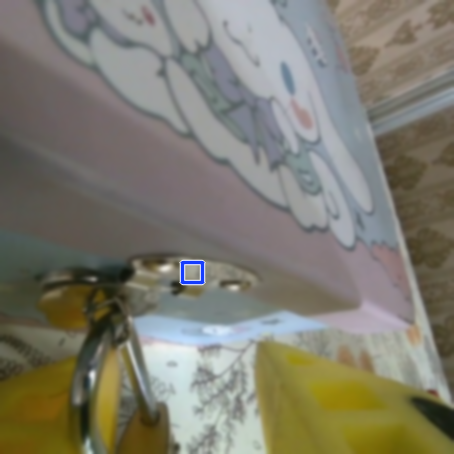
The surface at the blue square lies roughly 5.3 centimeters from the fingertips.
